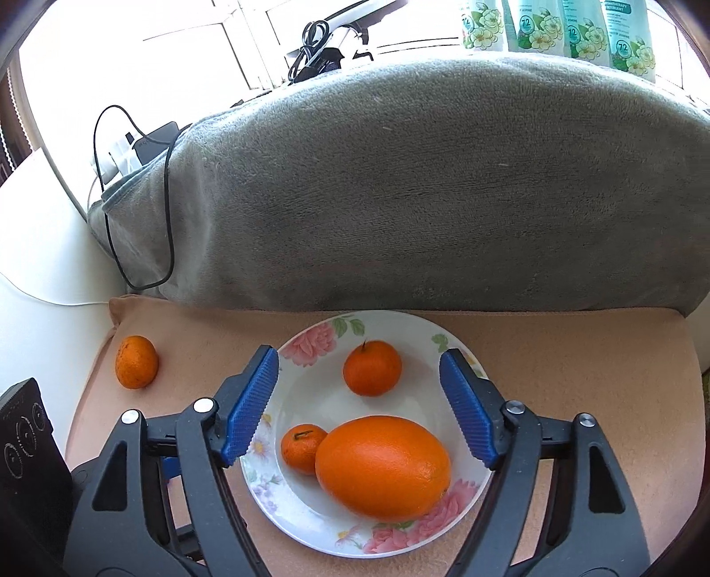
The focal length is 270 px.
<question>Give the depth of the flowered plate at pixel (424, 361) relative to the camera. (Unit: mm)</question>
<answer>Estimated at 183 mm.</answer>
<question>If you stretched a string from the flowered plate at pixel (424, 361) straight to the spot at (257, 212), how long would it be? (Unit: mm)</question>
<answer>roughly 149 mm</answer>
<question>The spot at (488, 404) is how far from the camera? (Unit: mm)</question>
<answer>It's 74 mm away.</answer>
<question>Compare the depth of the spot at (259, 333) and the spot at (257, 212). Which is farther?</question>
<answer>The spot at (259, 333), I'd say.</answer>
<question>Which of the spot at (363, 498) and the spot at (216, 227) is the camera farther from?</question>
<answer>It's the spot at (216, 227).</answer>
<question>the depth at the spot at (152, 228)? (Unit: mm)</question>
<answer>Approximately 214 mm.</answer>
